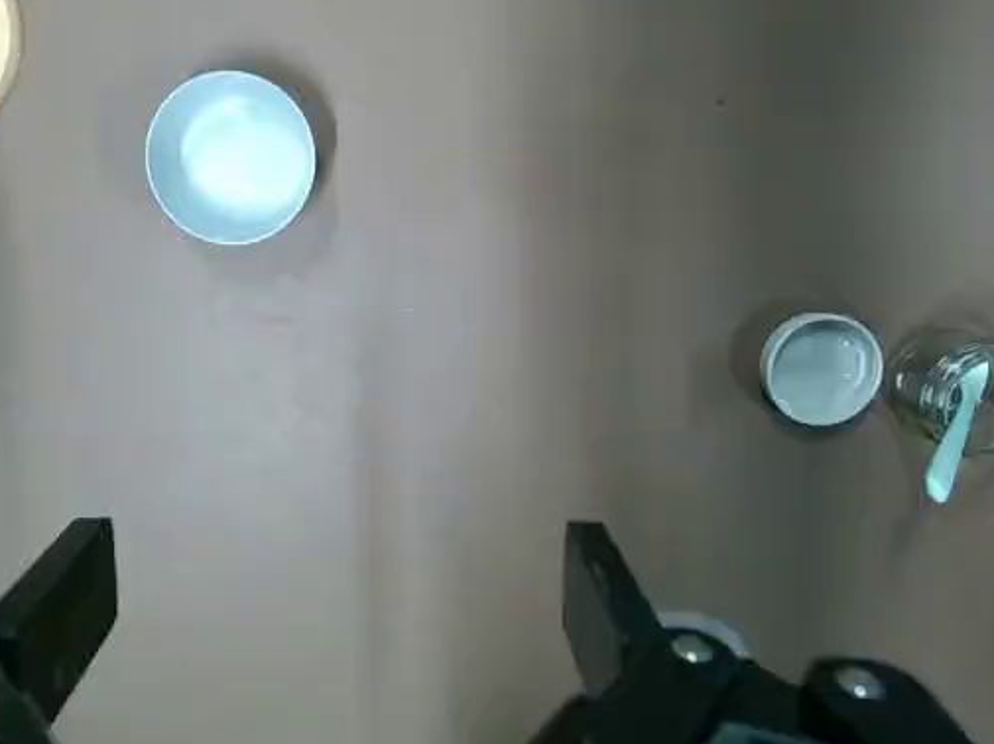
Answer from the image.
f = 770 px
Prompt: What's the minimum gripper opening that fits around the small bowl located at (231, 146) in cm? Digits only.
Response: 12.2

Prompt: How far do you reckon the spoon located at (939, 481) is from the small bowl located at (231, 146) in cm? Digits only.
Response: 52.5

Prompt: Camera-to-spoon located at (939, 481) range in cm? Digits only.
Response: 47.8

